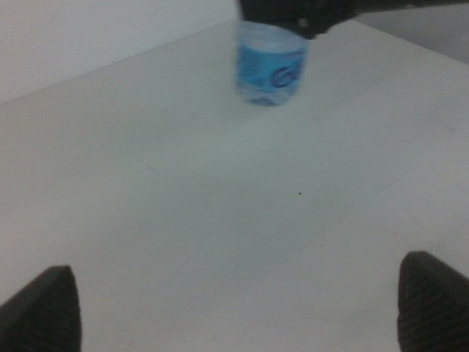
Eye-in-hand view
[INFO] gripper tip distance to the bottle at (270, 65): 440 millimetres
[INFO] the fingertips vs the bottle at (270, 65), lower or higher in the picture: lower
